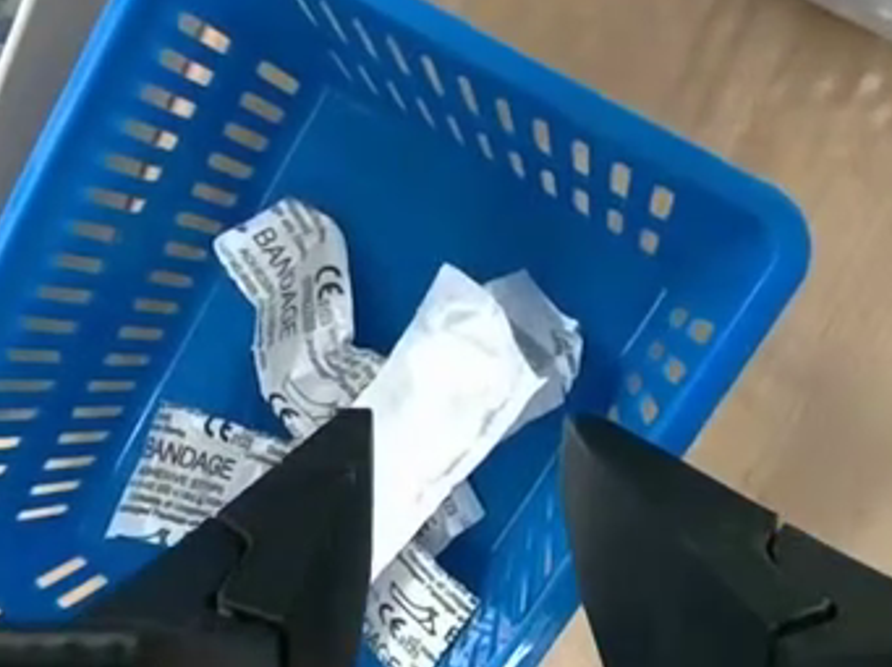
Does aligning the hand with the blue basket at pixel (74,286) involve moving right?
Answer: No.
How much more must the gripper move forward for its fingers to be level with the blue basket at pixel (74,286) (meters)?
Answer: 0.060
